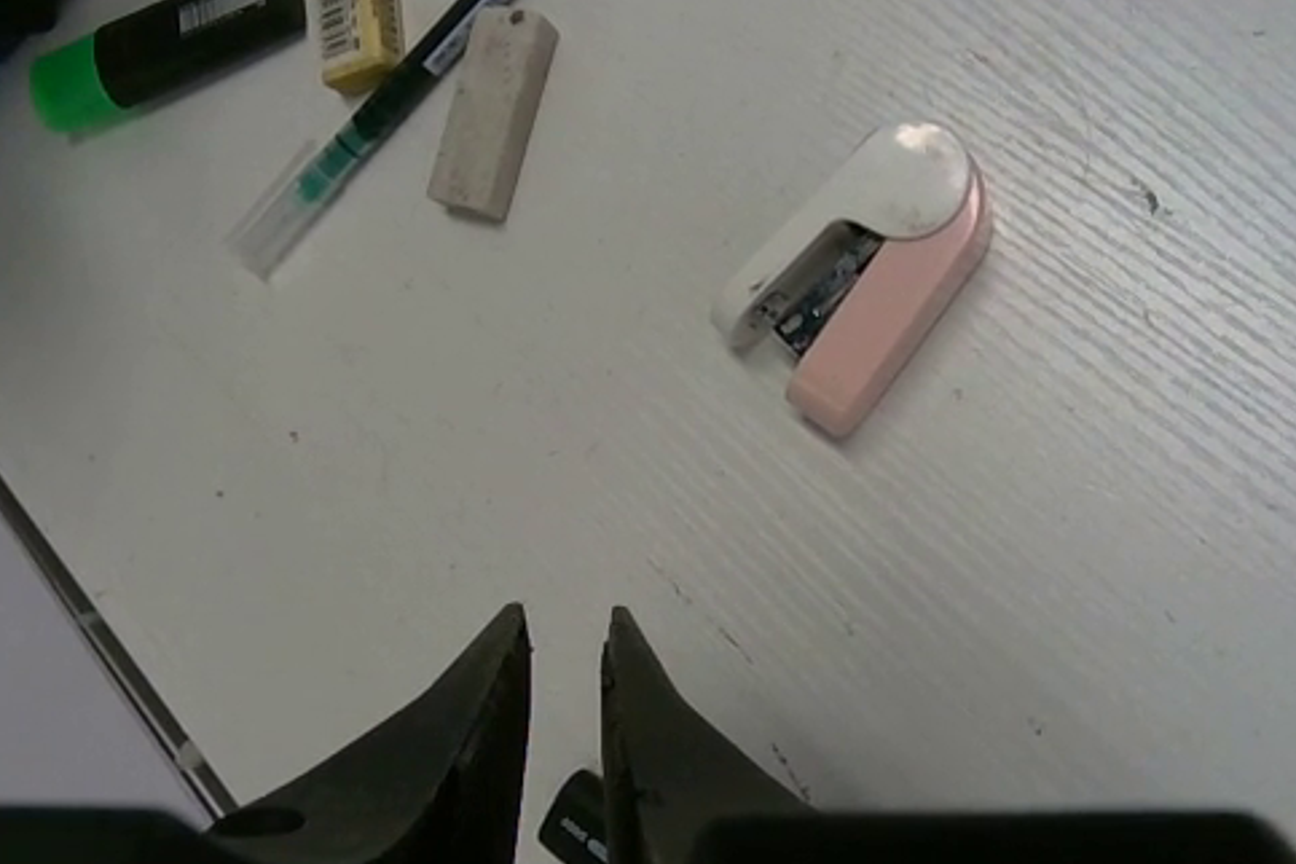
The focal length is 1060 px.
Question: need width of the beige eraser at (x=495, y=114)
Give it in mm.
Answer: 24

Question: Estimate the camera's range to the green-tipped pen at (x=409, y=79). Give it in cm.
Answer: 29.9

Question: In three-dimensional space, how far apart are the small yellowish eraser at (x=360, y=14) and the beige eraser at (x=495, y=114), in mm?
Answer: 55

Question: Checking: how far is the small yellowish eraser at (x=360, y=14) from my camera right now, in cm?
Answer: 29.8

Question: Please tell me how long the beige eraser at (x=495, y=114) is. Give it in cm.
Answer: 5.7

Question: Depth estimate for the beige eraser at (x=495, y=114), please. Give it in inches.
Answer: 11.1

